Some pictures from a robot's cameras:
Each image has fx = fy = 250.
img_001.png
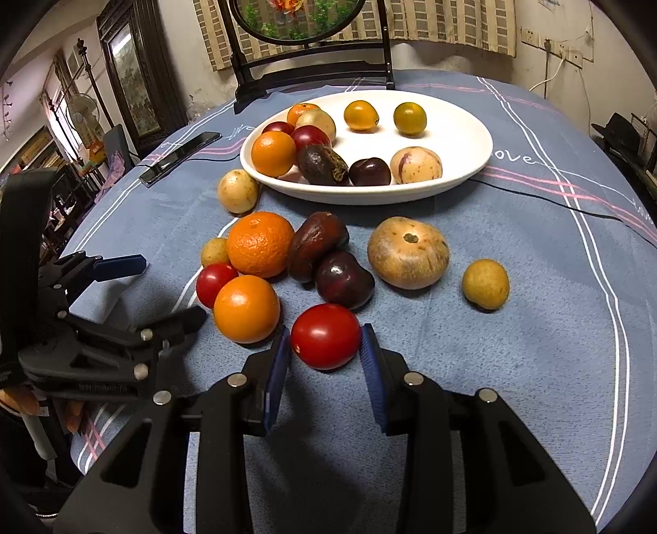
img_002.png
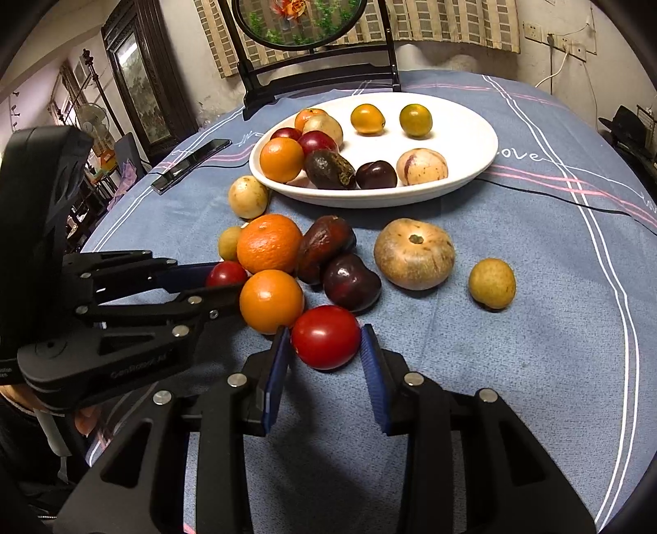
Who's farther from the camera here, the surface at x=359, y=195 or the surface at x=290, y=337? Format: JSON {"estimate": "surface at x=359, y=195"}
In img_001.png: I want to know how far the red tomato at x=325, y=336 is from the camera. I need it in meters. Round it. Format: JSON {"estimate_m": 0.10}
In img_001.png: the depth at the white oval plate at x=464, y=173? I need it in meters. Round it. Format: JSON {"estimate_m": 0.14}
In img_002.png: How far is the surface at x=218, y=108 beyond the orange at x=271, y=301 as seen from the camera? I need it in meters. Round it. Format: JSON {"estimate_m": 1.13}
